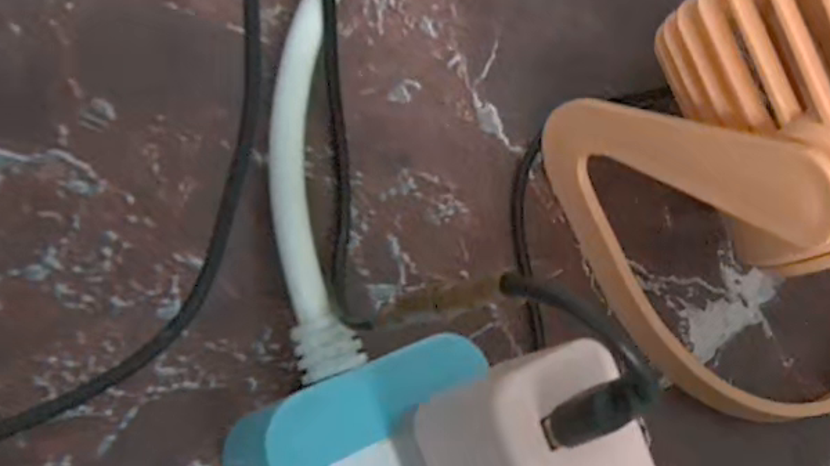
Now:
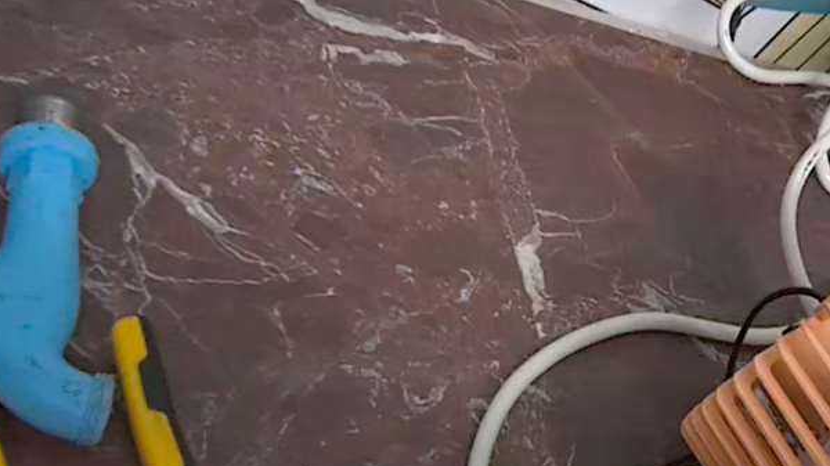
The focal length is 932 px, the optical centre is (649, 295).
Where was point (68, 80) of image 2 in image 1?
out of view
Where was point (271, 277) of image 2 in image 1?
out of view
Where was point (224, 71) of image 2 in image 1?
out of view
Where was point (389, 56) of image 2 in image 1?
out of view
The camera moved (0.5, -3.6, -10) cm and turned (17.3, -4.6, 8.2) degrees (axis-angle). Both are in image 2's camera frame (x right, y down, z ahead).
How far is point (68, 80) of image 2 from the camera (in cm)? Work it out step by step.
Match in image 1: out of view, so can't triangulate
Depth ≈ 33.6 cm
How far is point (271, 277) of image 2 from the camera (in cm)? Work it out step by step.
Match in image 1: out of view, so can't triangulate
Depth ≈ 33.7 cm
